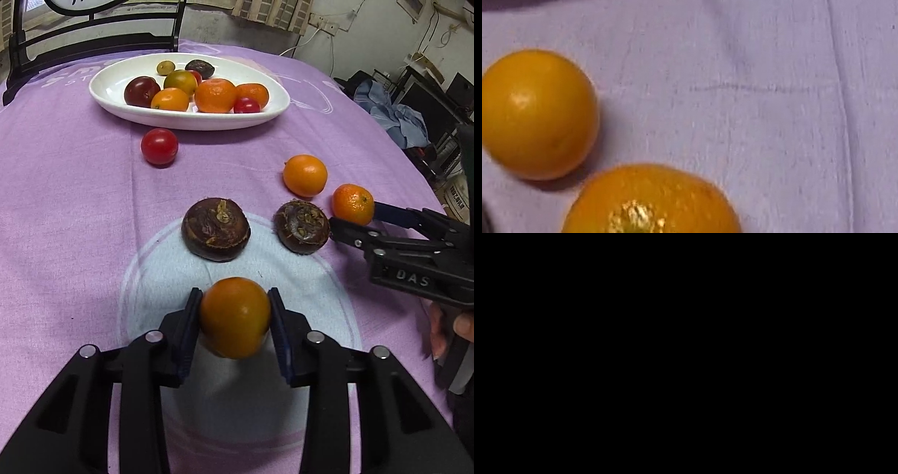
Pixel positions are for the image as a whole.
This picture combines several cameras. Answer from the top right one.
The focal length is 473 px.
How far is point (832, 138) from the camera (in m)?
0.14
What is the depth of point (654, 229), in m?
0.10
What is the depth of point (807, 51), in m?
0.17
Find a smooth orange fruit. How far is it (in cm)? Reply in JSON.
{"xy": [534, 115], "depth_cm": 11.9}
